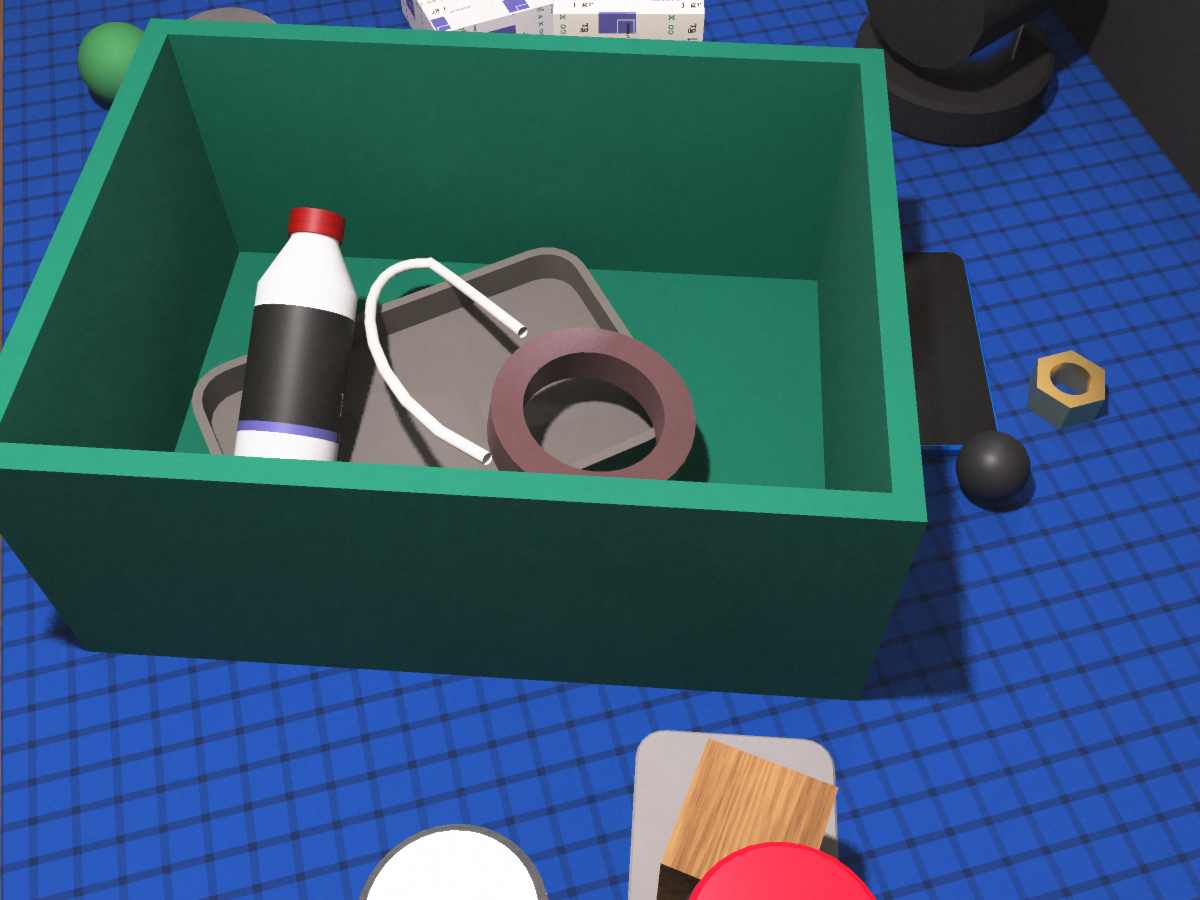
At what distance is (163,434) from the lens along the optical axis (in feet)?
2.346

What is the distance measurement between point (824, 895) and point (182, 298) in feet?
1.732

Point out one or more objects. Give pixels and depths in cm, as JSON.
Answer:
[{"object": "nut", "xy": [1072, 377], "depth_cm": 75.5}]

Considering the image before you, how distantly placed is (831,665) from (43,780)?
38.9 centimetres

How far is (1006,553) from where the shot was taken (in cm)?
69.5

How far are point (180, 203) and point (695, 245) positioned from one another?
0.306 meters

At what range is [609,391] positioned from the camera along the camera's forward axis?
2.437 ft

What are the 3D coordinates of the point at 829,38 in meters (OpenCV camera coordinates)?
(0.173, -0.310, 0.957)

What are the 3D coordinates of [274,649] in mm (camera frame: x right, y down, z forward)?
(-165, 101, 644)

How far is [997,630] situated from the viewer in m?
0.668

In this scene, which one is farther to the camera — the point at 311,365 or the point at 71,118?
the point at 71,118

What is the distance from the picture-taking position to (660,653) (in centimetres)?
61.7

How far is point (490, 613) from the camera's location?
1.956 ft

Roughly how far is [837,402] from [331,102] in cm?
33.1

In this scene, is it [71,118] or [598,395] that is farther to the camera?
[71,118]

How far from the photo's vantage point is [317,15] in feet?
3.199

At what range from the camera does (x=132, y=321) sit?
665mm

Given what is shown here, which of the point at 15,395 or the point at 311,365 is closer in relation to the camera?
the point at 15,395
